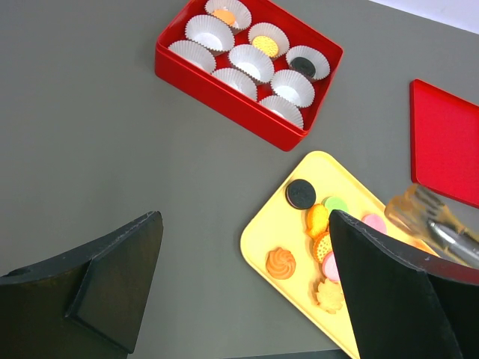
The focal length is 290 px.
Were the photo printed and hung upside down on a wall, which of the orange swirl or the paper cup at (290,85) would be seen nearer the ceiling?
The orange swirl.
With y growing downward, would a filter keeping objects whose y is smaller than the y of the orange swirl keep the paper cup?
Yes.
